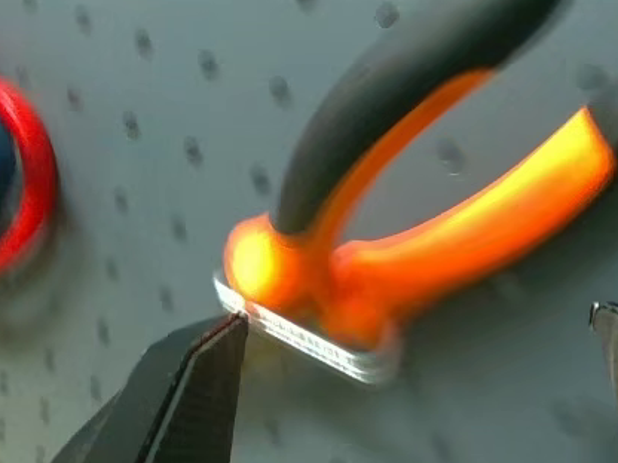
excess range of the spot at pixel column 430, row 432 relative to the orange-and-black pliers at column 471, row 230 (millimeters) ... 28
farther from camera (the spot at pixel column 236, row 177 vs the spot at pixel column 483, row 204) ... spot at pixel column 236, row 177
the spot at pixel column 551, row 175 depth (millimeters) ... 109
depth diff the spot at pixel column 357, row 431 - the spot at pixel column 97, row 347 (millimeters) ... -45
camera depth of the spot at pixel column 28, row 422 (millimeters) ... 229
